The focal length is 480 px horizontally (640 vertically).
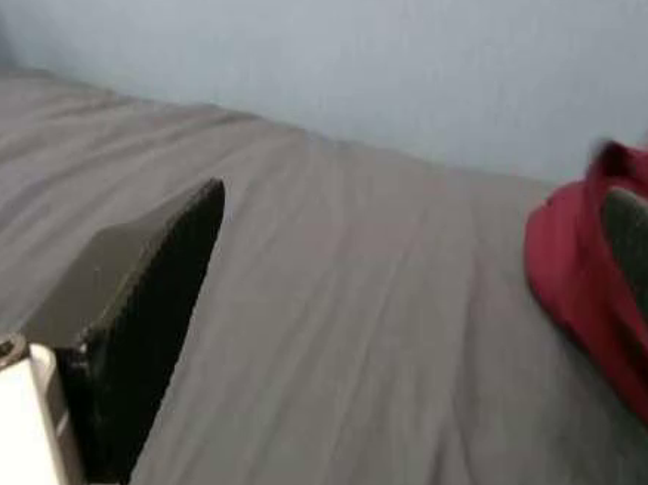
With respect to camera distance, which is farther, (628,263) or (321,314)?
(321,314)

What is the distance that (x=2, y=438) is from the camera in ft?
0.225

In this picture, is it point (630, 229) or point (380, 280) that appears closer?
point (630, 229)

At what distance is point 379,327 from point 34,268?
0.316 metres

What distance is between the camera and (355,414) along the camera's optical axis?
34.7 cm

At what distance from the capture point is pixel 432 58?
72.2 centimetres

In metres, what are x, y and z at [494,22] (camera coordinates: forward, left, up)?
(0.672, -0.250, 0.241)

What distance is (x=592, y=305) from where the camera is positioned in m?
0.358

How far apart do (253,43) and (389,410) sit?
2.043 ft

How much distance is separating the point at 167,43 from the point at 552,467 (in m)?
0.834

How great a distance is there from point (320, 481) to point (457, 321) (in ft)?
0.524

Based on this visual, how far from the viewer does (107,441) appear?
8.5 cm

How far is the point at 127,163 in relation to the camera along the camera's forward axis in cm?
62.2

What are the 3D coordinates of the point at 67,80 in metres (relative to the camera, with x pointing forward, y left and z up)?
(0.952, 0.484, 0.232)

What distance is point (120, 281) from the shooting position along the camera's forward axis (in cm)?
9.2

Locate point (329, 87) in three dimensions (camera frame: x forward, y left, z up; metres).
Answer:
(0.805, -0.010, 0.195)

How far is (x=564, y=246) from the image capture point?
1.313 feet

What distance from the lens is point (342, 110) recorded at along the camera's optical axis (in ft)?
2.643

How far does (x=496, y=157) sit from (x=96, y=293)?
71.5cm

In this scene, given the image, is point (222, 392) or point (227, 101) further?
point (227, 101)

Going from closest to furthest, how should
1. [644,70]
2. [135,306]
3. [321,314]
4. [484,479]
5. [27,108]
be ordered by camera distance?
[135,306] → [484,479] → [321,314] → [644,70] → [27,108]

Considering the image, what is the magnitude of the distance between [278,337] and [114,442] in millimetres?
317

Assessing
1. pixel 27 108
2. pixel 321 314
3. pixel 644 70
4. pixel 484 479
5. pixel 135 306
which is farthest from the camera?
pixel 27 108
